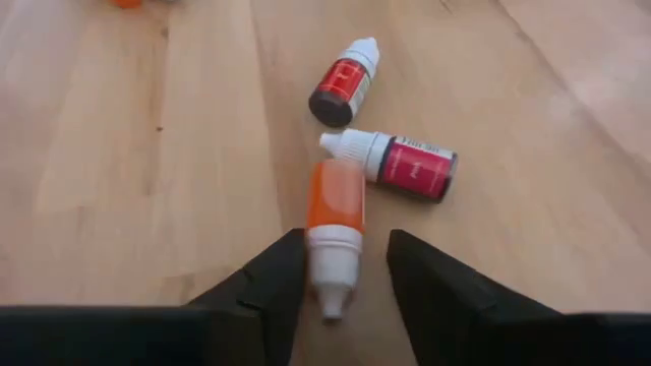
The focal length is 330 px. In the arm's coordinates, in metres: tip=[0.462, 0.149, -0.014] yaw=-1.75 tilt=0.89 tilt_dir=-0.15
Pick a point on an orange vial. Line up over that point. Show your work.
Orange vial: at (334, 207)
Spot straight below the gripper: (354, 241)
Gap right in the picture ≈ -0.007 m
Gap up in the picture ≈ 0.004 m
Picture right, in the arm's axes = (cos(yaw), sin(yaw)) = (cos(-1.75), sin(-1.75)) = (-0.178, -0.984)
Picture up, in the arm's axes = (-sin(yaw), cos(yaw)) = (0.984, -0.178)
Move = gap right × picture right + gap up × picture up = -0.007 × (-0.178, -0.984) + 0.004 × (0.984, -0.178) = (0.005, 0.006) m
Goal = tip + move = (0.462, 0.149) + (0.005, 0.006) = (0.467, 0.155) m
Length of the move = √(0.005² + 0.006²) = 0.008 m
Lined up already (within 0.02 m)? 0.008 < 0.02, so yes
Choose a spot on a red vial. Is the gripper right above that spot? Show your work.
Red vial: at (344, 83)
Spot straight below the gripper: (354, 241)
Gap right in the picture ≈ -0.002 m
Gap up in the picture ≈ 0.056 m
Picture right, in the arm's axes = (cos(yaw), sin(yaw)) = (cos(-1.75), sin(-1.75)) = (-0.178, -0.984)
Picture up, in the arm's axes = (-sin(yaw), cos(yaw)) = (0.984, -0.178)
Move = gap right × picture right + gap up × picture up = -0.002 × (-0.178, -0.984) + 0.056 × (0.984, -0.178) = (0.055, -0.008) m
Goal = tip + move = (0.462, 0.149) + (0.055, -0.008) = (0.517, 0.141) m
Length of the move = √(0.055² + (-0.008)²) = 0.056 m
Lined up (within 0.02 m)? 0.056 ≥ 0.02, so no
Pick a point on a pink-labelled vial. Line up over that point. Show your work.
Pink-labelled vial: at (408, 162)
Spot straight below the gripper: (354, 241)
Gap right in the picture ≈ 0.018 m
Gap up in the picture ≈ 0.020 m
Picture right, in the arm's axes = (cos(yaw), sin(yaw)) = (cos(-1.75), sin(-1.75)) = (-0.178, -0.984)
Picture up, in the arm's axes = (-sin(yaw), cos(yaw)) = (0.984, -0.178)
Move = gap right × picture right + gap up × picture up = 0.018 × (-0.178, -0.984) + 0.020 × (0.984, -0.178) = (0.016, -0.021) m
Goal = tip + move = (0.462, 0.149) + (0.016, -0.021) = (0.478, 0.128) m
Length of the move = √(0.016² + (-0.021)²) = 0.026 m
Lined up already (within 0.02 m)? 0.026 ≥ 0.02, so no
